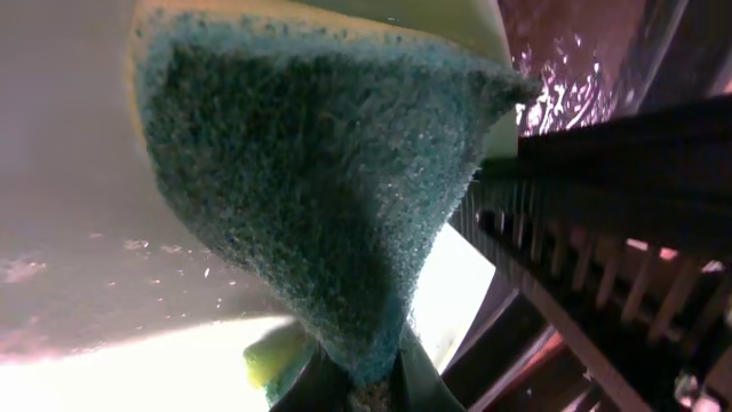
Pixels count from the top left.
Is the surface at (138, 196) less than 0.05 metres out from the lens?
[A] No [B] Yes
A
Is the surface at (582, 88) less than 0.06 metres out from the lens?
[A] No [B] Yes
A
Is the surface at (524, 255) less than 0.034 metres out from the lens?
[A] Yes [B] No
B
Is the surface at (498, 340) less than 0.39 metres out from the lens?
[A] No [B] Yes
B
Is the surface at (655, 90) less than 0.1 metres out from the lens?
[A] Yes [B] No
B
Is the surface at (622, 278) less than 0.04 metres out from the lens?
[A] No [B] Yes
A
